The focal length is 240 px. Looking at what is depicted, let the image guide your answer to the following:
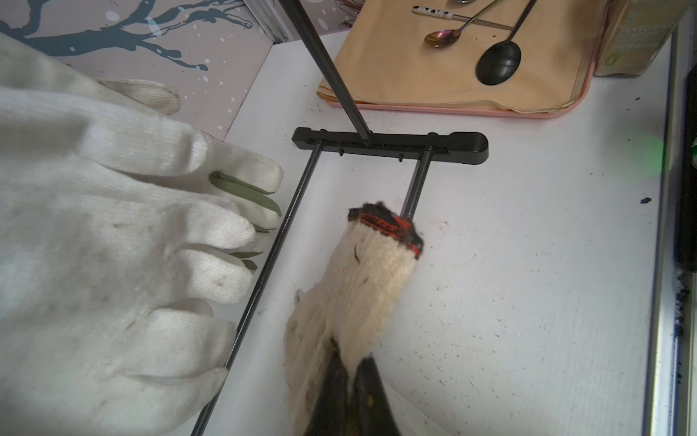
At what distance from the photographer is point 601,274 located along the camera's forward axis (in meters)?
0.220

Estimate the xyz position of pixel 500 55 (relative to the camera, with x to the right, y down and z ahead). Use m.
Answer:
(0.202, -0.194, 0.322)

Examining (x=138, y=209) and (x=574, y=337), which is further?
(x=574, y=337)

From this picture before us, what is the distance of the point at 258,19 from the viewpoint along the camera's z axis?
2.137 ft

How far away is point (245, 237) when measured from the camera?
17.5 centimetres

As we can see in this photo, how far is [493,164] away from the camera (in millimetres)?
295

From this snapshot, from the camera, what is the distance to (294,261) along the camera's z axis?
0.373m

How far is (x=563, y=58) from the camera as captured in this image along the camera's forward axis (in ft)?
0.963

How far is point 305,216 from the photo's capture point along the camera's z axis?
396 millimetres

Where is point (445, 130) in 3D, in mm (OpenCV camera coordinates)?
(136, -106, 338)

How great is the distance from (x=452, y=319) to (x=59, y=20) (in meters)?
0.724

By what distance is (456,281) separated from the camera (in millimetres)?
266

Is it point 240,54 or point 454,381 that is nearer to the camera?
point 454,381

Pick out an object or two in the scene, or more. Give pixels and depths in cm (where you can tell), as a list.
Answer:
- dark red-and-black cuff (388, 229)
- black rack (388, 145): 35.0 cm
- tray (433, 108): 34.5 cm
- cream knit glove (354, 286)

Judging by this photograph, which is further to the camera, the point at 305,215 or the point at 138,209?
the point at 305,215

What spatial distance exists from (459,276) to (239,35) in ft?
2.411

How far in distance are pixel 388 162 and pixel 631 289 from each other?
0.892 ft

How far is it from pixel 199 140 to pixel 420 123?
0.293 meters
